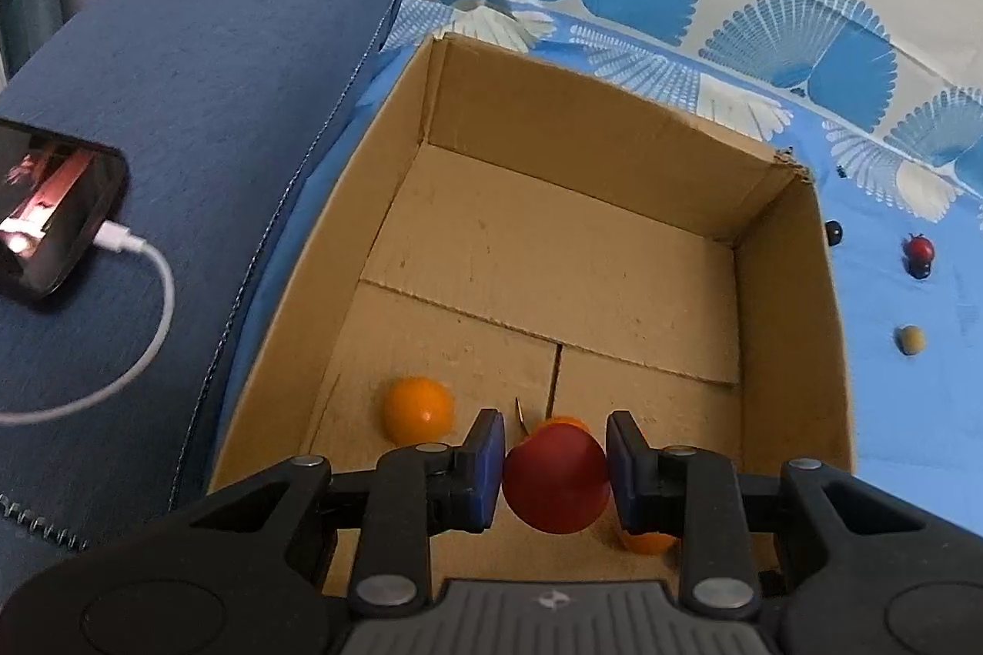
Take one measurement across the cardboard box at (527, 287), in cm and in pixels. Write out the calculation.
Actual size ≈ 23.4 cm
Opposite edges: (522, 56), (531, 422)
Size in the image = sqrt((531 - 522)^2 + (422 - 56)^2) = 366 px
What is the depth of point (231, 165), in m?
0.263
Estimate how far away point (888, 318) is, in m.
0.512
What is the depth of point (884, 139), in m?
0.684
